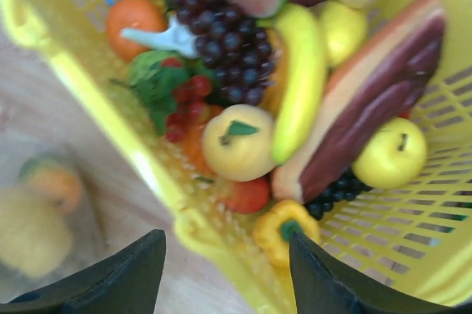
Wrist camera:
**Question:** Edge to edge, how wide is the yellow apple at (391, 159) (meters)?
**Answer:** 0.078 meters

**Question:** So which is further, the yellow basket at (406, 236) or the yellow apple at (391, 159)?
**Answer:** the yellow apple

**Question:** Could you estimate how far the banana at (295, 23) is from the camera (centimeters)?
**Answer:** 29.9 centimeters

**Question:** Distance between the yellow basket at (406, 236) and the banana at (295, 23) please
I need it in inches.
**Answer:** 8.6 inches

